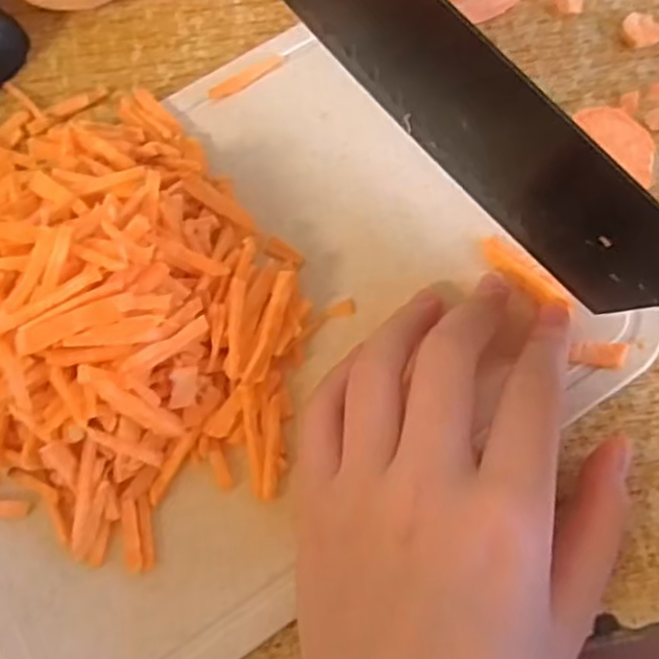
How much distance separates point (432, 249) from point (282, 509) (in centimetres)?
10.1

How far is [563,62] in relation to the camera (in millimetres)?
274

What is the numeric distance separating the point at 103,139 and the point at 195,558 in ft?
0.46

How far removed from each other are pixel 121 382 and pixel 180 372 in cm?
2.0

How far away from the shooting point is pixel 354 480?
206mm

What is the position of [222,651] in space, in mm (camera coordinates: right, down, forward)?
(-32, 95, 225)

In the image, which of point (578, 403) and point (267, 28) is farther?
point (267, 28)

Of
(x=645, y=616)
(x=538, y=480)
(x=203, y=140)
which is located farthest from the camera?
(x=203, y=140)

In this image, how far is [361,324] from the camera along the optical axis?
249 millimetres

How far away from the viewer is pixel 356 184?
260 mm

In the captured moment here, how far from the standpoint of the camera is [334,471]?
0.21 m

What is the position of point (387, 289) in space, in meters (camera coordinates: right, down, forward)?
(0.020, -0.014, 0.252)

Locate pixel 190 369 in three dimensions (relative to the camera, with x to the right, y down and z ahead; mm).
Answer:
(-42, 12, 225)

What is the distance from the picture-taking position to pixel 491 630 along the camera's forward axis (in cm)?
18.7

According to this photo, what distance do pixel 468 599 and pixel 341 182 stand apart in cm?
14.4

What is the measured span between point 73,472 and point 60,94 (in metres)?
0.14

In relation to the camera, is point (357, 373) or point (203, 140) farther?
point (203, 140)

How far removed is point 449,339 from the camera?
212 millimetres

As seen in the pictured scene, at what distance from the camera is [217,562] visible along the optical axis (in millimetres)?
230

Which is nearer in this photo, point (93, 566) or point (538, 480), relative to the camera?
point (538, 480)

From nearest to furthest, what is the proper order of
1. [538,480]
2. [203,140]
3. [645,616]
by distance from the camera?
[538,480]
[645,616]
[203,140]

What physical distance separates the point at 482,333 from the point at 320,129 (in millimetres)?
99

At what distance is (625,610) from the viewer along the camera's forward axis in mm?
228
